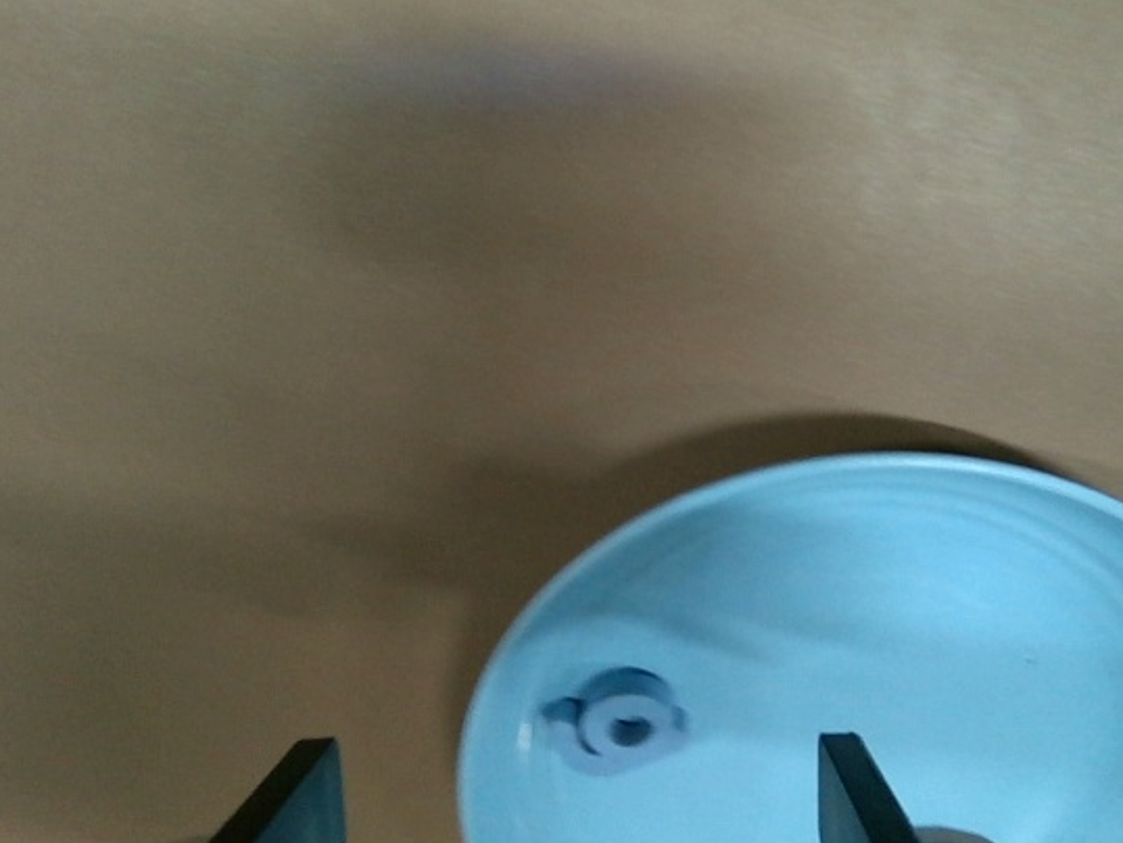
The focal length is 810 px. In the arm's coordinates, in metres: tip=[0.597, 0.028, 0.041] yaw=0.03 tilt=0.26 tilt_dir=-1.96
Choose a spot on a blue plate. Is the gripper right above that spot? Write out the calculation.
Blue plate: at (1063, 689)
Spot straight below the gripper: (606, 639)
Offset right in the image ≈ 0.113 m
Offset up in the image ≈ -0.011 m
Image right, in the arm's axes = (cos(yaw), sin(yaw)) = (cos(0.03), sin(0.03)) = (1.000, 0.030)
Image up, in the arm's axes = (-sin(yaw), cos(yaw)) = (-0.030, 1.000)
Move = offset right × image right + offset up × image up = 0.113 × (1.000, 0.030) + (-0.011) × (-0.030, 1.000) = (0.113, -0.008) m
Goal = tip + move = (0.597, 0.028) + (0.113, -0.008) = (0.710, 0.020) m
Distance to move = √(0.113² + (-0.008)²) = 0.113 m
Lined up (within 0.02 m)? 0.113 ≥ 0.02, so no
